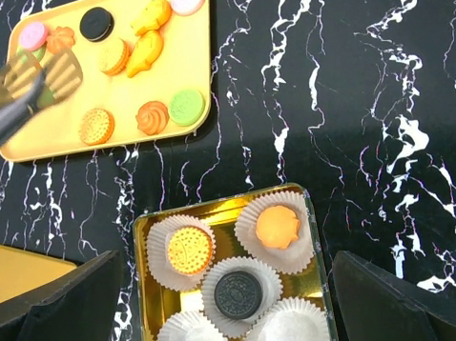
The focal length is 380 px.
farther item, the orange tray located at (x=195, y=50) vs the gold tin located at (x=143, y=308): orange tray
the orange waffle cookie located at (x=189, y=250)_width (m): 0.049
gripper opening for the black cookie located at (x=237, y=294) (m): 0.045
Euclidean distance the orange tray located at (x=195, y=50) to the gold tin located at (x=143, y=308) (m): 0.299
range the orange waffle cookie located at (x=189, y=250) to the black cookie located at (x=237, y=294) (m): 0.067
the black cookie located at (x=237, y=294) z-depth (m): 0.356
